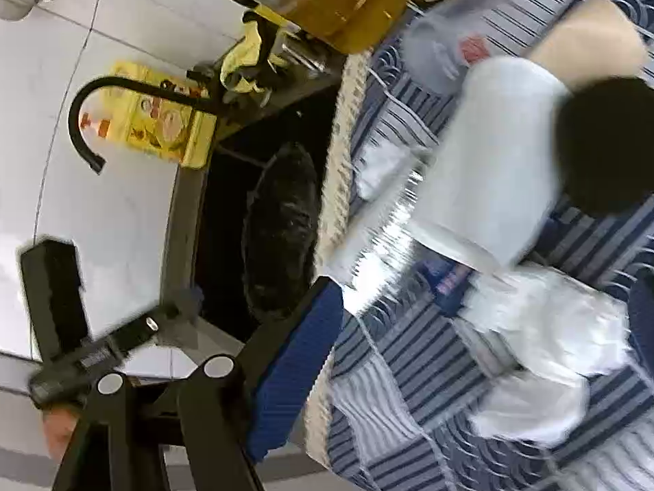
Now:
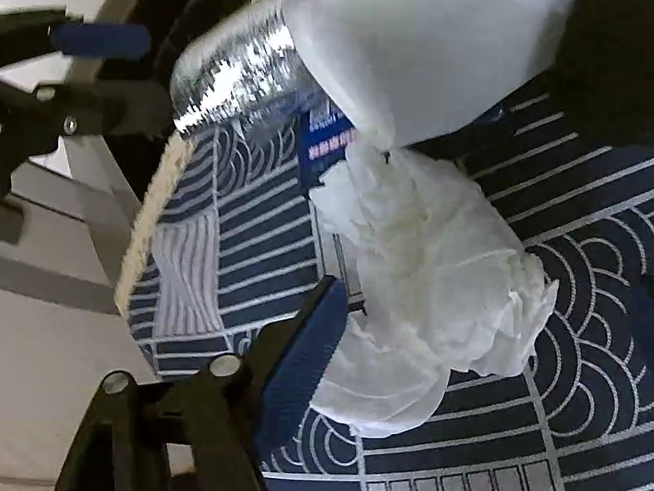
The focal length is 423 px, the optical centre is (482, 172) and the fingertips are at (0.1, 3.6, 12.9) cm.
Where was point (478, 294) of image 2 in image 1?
[582, 328]
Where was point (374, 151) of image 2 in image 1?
[491, 279]
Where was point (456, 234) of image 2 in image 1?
[556, 301]
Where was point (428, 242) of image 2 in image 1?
[543, 313]
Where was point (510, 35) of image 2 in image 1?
[534, 179]
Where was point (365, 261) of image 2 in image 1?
[510, 338]
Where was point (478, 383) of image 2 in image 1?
[604, 377]
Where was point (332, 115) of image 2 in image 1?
[446, 262]
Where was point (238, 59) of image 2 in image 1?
[373, 254]
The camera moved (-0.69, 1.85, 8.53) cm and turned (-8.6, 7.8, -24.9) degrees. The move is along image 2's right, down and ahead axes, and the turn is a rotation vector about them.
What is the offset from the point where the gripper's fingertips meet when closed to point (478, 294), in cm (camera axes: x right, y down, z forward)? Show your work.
In image 1: (582, 328)
Lens distortion: too large to triangulate
Depth ≈ 11.4 cm
Right of the camera = (x − centre x) × depth / focal length = (478 − 482) × 11.4 / 423 = -0.1 cm
Down from the camera = (y − centre y) × depth / focal length = (294 − 172) × 11.4 / 423 = 3.3 cm
From the fingertips = (right, down, depth) − fingertips = (-0.1, 3.3, 11.4) − (0.1, 3.6, 12.9) = (-0.2, -0.3, -1.5) cm
Would the fingertips close on that exact spot? yes
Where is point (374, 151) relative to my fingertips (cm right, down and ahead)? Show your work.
In image 1: (491, 279)
Lens distortion: too large to triangulate
Depth ≈ 11.7 cm
Right of the camera = (x − centre x) × depth / focal length = (374 − 482) × 11.7 / 423 = -3.0 cm
Down from the camera = (y − centre y) × depth / focal length = (151 − 172) × 11.7 / 423 = -0.6 cm
From the fingertips = (right, down, depth) − fingertips = (-3.0, -0.6, 11.7) − (0.1, 3.6, 12.9) = (-3.1, -4.2, -1.2) cm
Would the fingertips close on that exact spot? no
